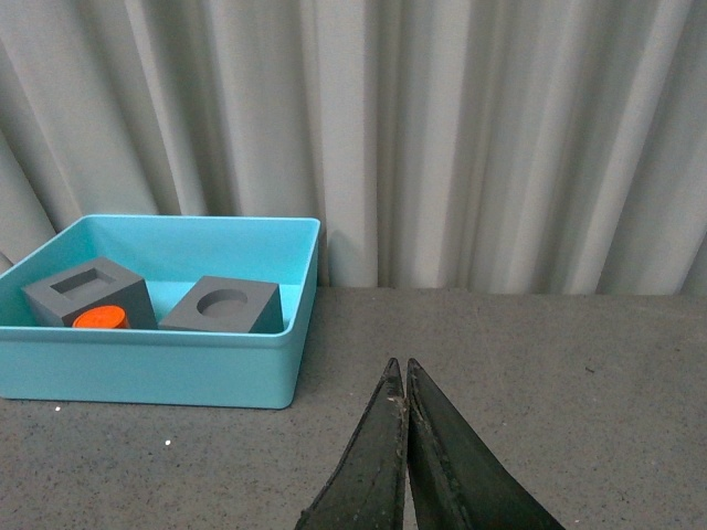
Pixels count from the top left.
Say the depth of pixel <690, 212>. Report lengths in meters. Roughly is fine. I'd say 0.54m.
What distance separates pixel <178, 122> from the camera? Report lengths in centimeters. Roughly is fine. About 52cm from the camera.
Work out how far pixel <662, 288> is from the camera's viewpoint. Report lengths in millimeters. Looks like 606mm.
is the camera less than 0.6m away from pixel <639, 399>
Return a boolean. True
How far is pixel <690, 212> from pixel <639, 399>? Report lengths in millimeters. 260mm
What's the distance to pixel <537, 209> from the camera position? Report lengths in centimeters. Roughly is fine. Close to 56cm.
